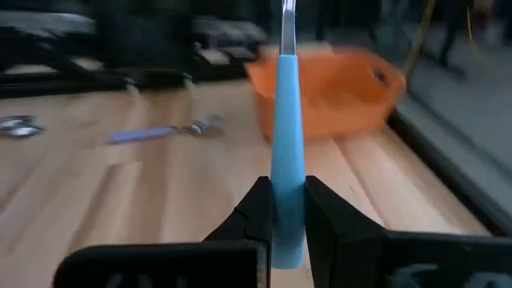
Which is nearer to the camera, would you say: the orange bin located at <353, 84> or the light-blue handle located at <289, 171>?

The light-blue handle.

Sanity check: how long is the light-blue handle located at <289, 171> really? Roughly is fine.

~8 cm.

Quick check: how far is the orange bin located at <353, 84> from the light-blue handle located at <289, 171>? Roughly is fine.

~39 cm.

